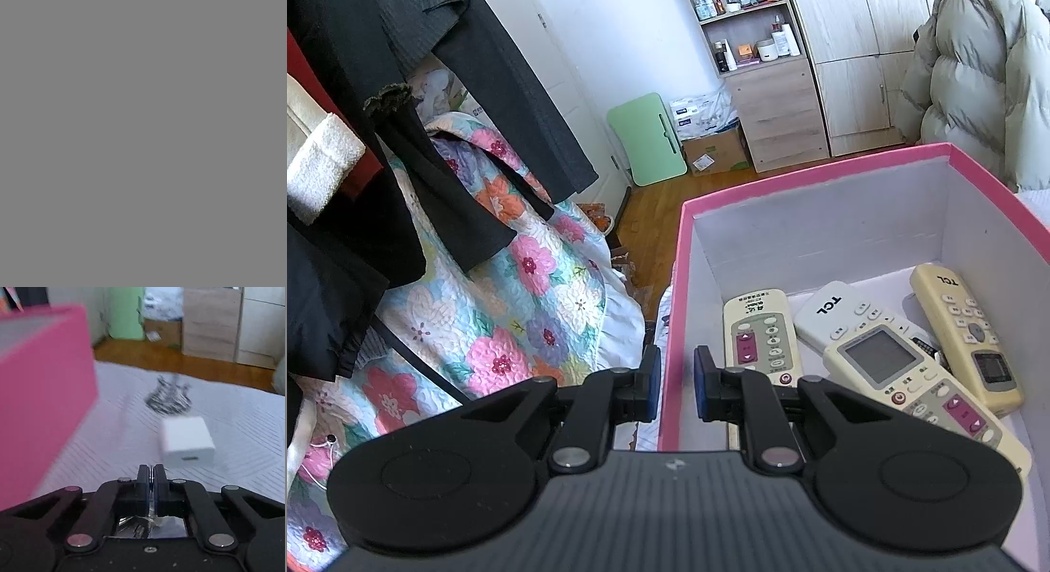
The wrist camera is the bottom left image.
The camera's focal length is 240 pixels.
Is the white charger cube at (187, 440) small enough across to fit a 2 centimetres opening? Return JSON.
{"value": false}
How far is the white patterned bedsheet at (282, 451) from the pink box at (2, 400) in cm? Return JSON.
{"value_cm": 23.6}
